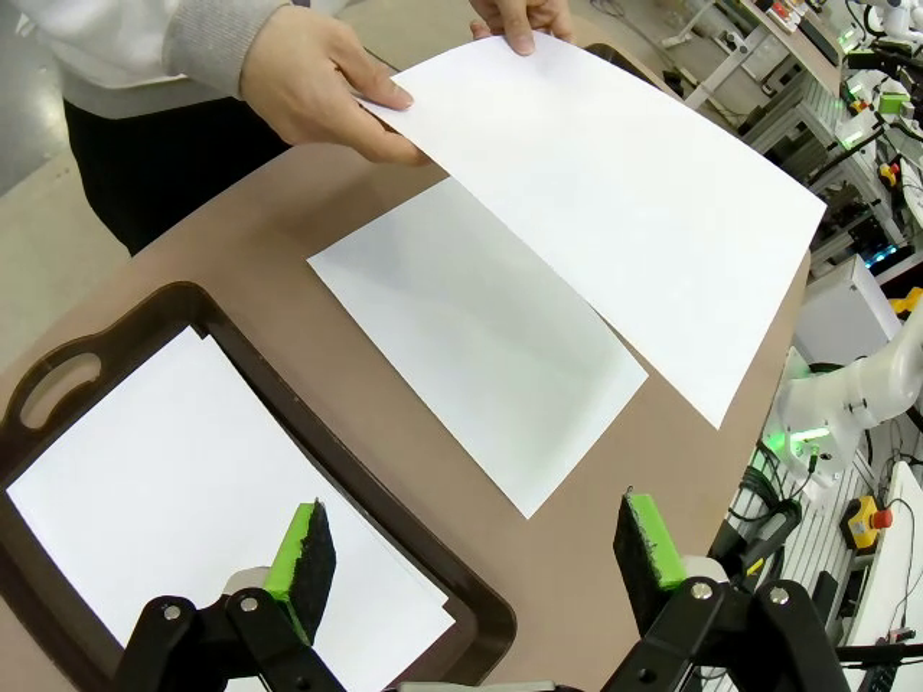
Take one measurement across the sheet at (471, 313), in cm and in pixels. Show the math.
True size: about 29.0 cm
Edges: (386, 215), (588, 447)
Apparent size = sqrt((588 - 386)^2 + (447 - 215)^2) = 308 px
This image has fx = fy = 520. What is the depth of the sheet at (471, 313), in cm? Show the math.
Depth = focal length * true size / apparent size = 520 * 29.0 / 308 = 49.0 cm
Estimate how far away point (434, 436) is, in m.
0.43
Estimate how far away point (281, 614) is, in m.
0.09
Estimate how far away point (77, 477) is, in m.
0.31
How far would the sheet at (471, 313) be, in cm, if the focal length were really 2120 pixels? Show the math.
Depth = focal length * true size / apparent size = 2120 * 29.0 / 308 = 199.6 cm
